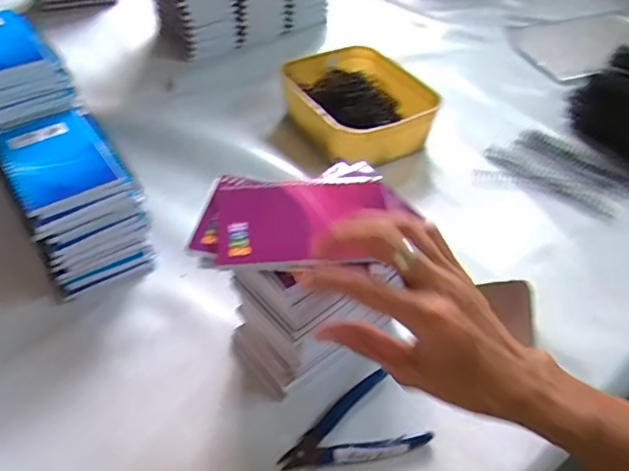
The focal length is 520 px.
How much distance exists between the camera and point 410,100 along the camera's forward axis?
70.5cm

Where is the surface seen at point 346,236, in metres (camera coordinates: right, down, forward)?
(0.018, 0.001, 0.293)

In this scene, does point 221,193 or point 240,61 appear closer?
point 221,193

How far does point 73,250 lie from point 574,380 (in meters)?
0.417

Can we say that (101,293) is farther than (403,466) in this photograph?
Yes

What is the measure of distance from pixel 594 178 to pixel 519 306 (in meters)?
0.277

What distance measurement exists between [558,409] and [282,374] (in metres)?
0.223

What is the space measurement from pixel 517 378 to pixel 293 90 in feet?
1.583

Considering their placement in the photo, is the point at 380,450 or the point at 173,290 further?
the point at 173,290

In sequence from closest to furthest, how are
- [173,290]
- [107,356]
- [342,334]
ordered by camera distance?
[342,334] → [107,356] → [173,290]

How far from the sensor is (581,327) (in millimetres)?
491

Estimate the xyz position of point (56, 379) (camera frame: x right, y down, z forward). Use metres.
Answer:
(-0.225, 0.126, 0.448)

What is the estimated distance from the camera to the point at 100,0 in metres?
1.006

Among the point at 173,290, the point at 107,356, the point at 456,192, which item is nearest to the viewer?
the point at 107,356

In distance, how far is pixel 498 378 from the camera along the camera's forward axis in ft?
0.917

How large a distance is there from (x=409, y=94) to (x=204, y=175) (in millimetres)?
296

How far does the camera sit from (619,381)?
18.73 inches

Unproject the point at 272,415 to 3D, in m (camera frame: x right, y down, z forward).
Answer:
(-0.034, 0.146, 0.420)

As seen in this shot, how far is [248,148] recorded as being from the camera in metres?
0.674

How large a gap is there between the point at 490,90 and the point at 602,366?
1.643 feet

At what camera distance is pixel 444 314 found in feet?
0.877

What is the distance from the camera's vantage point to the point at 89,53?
0.866 m

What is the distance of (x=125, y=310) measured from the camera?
499mm
